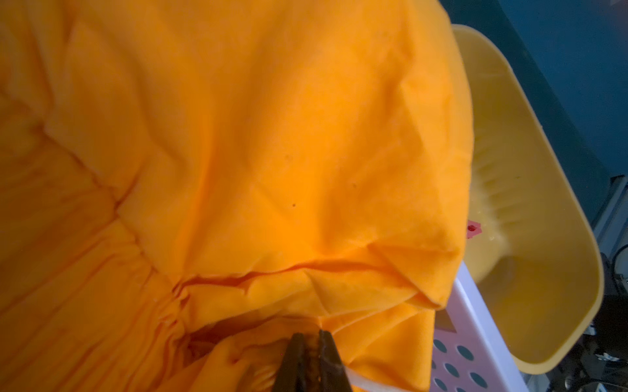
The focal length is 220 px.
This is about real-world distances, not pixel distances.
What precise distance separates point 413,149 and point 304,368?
7.1cm

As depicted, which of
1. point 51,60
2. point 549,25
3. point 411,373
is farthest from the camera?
point 549,25

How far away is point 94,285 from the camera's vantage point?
0.068 m

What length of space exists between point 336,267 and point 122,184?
0.075 metres

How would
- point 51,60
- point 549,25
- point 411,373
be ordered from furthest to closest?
point 549,25
point 411,373
point 51,60

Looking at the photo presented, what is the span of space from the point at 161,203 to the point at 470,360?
0.160 m

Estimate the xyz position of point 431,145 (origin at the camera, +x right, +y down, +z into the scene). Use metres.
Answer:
(0.037, -0.019, 0.067)

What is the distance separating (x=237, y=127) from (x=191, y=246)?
4.0 centimetres

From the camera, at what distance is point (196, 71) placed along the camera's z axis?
6.6 centimetres

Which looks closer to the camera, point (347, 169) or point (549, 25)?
point (347, 169)

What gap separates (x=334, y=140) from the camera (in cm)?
6.9

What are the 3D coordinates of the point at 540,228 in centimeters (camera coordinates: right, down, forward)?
(22.3, 1.4, 21.2)

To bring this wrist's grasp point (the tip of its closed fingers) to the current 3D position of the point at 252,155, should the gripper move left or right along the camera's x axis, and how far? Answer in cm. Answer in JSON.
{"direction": "left", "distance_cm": 1.7}

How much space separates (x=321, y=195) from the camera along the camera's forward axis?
0.074 meters

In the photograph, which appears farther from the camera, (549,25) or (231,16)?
(549,25)

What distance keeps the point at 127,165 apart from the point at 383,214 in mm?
82

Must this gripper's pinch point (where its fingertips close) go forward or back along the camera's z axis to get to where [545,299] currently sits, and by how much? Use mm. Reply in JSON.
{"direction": "forward", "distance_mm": 94}

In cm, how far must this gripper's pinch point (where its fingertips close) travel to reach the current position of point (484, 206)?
24.6

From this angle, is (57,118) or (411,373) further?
(411,373)

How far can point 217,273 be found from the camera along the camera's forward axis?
0.261 feet

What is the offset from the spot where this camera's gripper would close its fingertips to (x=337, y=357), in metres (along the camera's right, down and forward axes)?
(0.008, -0.009, -0.029)

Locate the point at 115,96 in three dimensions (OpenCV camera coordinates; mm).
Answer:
(-58, -33, 66)

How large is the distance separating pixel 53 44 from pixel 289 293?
9.9 centimetres

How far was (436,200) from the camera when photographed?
68 mm

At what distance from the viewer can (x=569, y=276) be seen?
19.3 cm

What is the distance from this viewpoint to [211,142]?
6.9 centimetres

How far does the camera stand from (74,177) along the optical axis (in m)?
0.069
